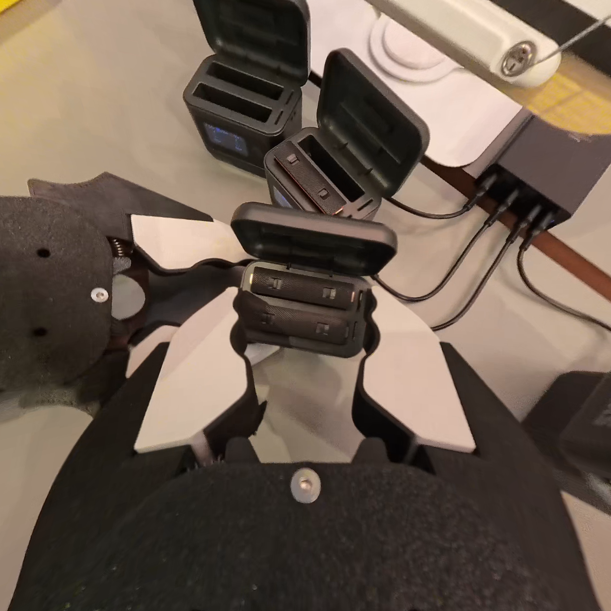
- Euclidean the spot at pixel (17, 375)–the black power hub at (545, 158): 0.337 m
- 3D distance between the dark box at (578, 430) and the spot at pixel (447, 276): 0.115 m
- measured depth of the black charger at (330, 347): 0.143 m
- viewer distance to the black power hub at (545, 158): 0.196 m
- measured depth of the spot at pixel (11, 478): 0.174 m
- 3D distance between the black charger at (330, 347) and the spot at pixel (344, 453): 0.090 m
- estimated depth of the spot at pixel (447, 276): 0.201 m
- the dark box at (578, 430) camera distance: 0.133 m
